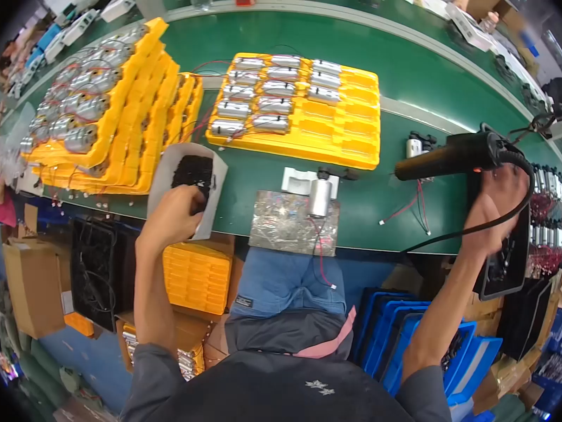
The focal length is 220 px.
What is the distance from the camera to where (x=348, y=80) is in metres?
0.398

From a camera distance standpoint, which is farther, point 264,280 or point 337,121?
point 264,280

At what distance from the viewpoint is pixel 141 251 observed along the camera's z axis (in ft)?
0.788

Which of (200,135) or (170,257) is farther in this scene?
(170,257)

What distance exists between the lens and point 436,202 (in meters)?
0.398

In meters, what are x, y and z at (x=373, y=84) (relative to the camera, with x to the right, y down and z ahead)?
(0.200, -0.279, 0.382)

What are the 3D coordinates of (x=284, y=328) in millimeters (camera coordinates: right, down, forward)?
(5, 250, 412)

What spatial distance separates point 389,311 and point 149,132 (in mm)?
964

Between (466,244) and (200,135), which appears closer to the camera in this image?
(466,244)

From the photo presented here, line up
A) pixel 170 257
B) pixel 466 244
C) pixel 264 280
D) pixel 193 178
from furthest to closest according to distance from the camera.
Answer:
1. pixel 170 257
2. pixel 264 280
3. pixel 193 178
4. pixel 466 244

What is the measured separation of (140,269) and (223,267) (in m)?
0.569

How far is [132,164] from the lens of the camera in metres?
0.250

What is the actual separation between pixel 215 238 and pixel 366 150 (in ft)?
2.377

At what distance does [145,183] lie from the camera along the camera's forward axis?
11.28 inches

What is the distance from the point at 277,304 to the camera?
0.435m

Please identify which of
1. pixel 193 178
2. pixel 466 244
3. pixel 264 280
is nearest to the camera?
pixel 466 244

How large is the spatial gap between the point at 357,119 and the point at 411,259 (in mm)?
1045

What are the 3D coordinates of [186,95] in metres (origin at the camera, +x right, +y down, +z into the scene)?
(-0.189, -0.227, 0.352)

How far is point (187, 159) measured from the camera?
14.51 inches

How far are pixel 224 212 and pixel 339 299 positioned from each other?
327 millimetres

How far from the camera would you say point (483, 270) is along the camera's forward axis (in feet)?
0.911

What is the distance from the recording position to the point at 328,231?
36.7cm

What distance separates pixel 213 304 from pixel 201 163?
621 millimetres
